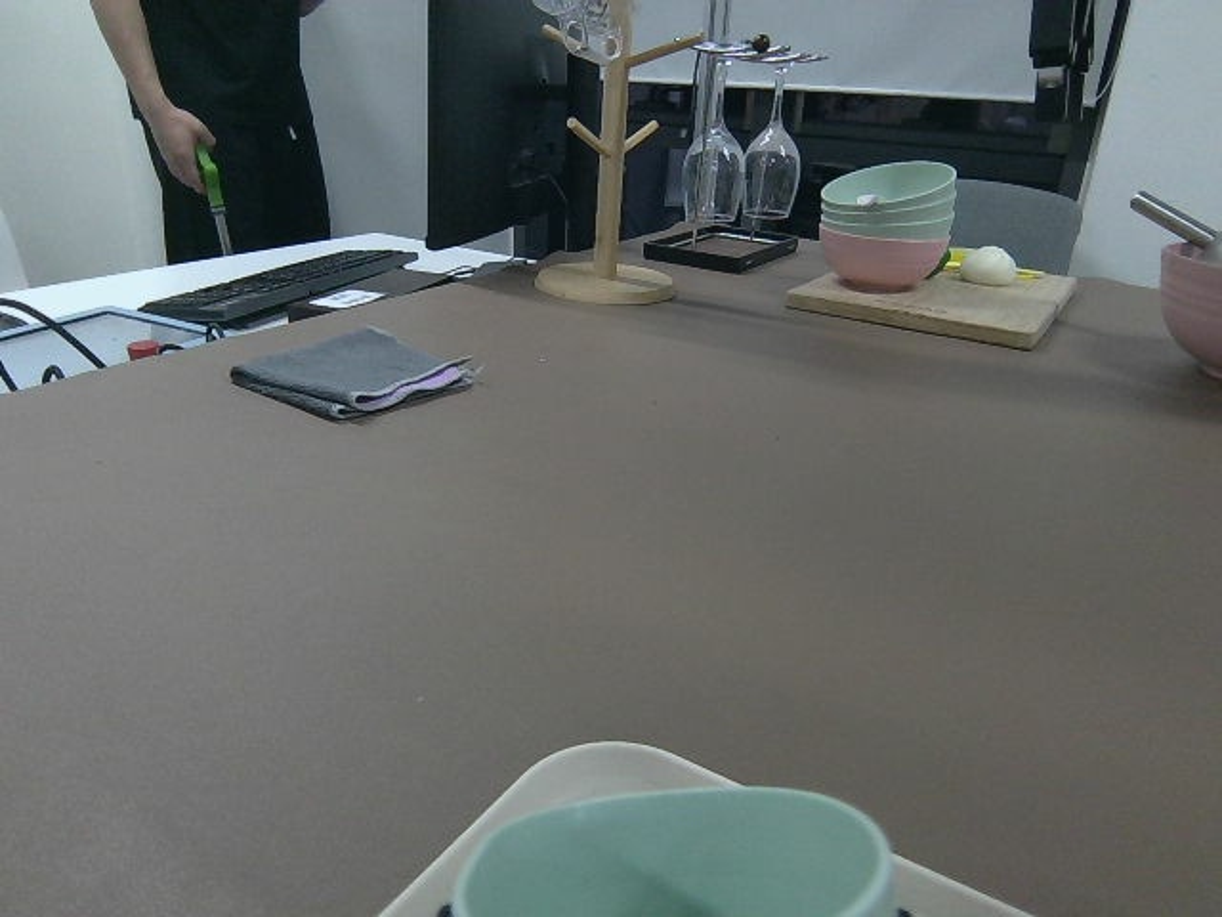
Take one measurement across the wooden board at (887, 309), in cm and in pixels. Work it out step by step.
Actual span ~ 25.4 cm
Edges: (796, 308), (1058, 312)
Apparent span = sqrt((1058 - 796)**2 + (312 - 308)**2) = 262 px
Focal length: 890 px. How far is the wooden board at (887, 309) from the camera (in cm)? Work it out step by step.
Depth = focal length * actual span / apparent span = 890 * 25.4 / 262 = 86.3 cm
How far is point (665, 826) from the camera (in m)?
0.17
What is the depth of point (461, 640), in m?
0.35
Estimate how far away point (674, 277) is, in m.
1.01
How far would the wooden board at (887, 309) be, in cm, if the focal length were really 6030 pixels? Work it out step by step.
Depth = focal length * actual span / apparent span = 6030 * 25.4 / 262 = 584.6 cm
